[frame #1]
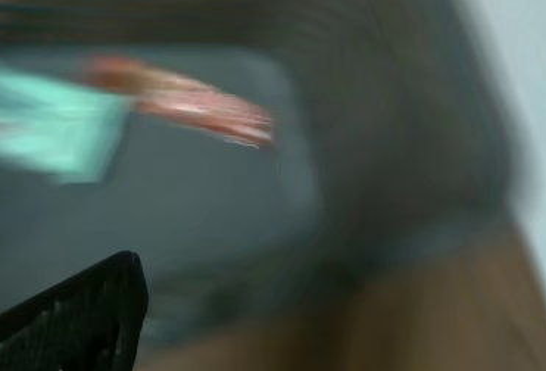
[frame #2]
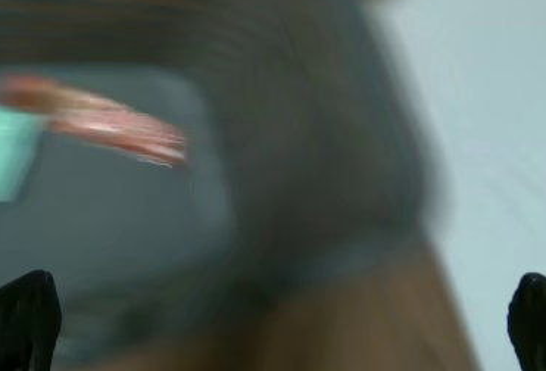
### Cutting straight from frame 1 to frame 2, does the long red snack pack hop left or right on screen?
left

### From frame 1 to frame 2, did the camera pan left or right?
right

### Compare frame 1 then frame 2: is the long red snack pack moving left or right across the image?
left

